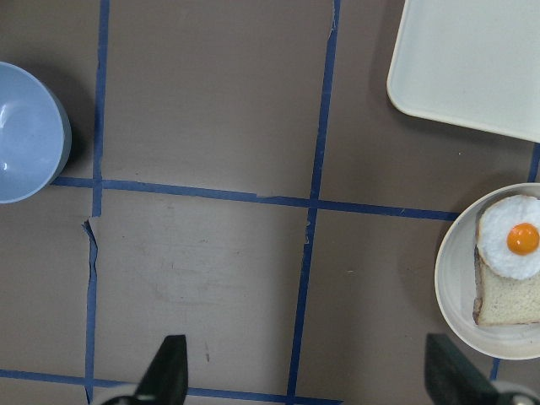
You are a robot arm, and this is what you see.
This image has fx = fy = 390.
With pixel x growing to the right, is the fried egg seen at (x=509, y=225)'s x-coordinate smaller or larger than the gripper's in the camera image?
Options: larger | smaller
larger
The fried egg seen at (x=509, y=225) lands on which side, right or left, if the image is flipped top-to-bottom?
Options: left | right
right
